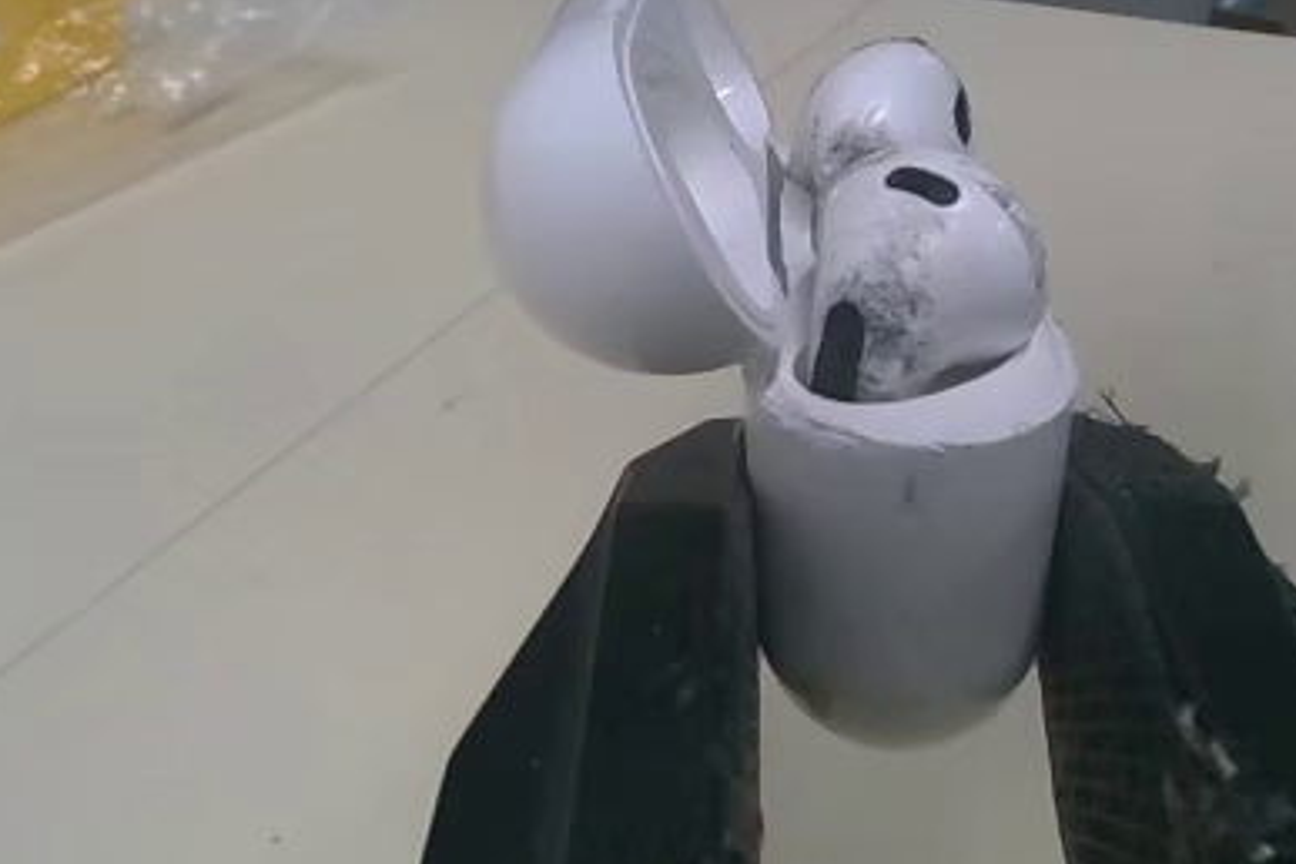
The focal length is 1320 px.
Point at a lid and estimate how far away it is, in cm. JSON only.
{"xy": [631, 175], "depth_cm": 7.5}
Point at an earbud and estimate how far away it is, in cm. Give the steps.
Pixel: (929, 259)
Edges: (925, 152), (925, 393)
Size in pixels = 393 − 152 = 241 px
Actual size ≈ 1.4 cm
Distance = focal length × actual size / size in pixels = 1320 × 1.4 / 241 = 7.7 cm
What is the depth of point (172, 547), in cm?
27.2
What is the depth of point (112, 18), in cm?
49.5
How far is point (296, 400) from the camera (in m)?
0.320
